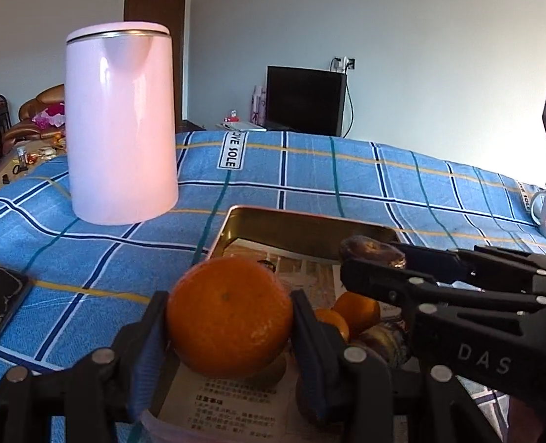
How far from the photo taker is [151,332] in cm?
8.3

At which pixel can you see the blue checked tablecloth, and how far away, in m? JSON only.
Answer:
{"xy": [336, 176], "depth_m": 0.435}

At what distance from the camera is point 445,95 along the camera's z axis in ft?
3.896

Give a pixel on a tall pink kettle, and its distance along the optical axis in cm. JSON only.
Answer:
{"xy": [119, 127], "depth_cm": 25.5}

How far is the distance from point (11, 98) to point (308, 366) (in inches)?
171.02

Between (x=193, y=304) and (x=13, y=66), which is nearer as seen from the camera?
(x=193, y=304)

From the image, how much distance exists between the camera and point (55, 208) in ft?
0.941

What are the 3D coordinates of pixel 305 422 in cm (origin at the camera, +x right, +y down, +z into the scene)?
(2.2, 10.9, 13.7)

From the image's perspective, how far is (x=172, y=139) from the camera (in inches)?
12.83

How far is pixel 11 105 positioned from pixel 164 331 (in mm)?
4306

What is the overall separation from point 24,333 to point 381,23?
1.856 metres

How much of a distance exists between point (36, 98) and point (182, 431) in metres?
3.940

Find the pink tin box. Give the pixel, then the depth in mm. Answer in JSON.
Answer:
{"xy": [306, 225], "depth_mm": 263}

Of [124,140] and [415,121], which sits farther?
[415,121]

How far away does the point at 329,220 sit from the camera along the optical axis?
25.8 cm

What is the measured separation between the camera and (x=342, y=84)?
1.514 m

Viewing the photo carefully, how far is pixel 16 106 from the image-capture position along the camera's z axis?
256.8 cm

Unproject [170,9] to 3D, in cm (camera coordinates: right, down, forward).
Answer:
(-132.4, -301.8, 328.1)

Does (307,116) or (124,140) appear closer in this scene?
(124,140)

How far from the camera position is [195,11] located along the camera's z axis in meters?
3.268
